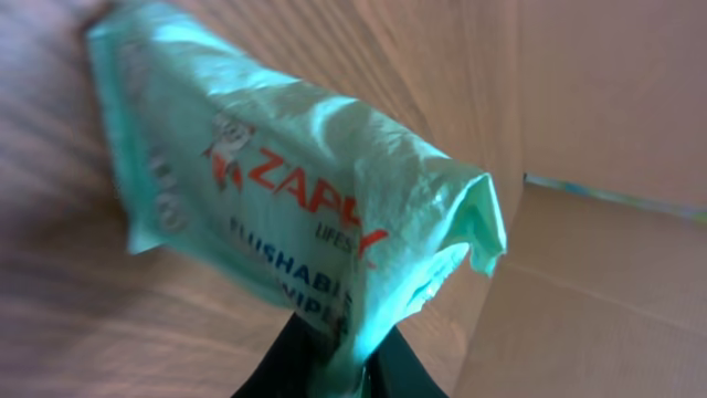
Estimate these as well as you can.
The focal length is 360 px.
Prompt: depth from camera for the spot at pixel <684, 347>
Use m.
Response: 0.601 metres

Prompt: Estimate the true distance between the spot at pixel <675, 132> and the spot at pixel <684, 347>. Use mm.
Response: 374 millimetres

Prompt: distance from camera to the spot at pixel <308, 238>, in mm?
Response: 75 millimetres

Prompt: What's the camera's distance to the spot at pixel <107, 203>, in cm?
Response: 11.7 centimetres

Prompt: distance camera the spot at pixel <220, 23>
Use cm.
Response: 13.3 centimetres

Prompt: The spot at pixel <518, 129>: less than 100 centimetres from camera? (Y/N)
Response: Y

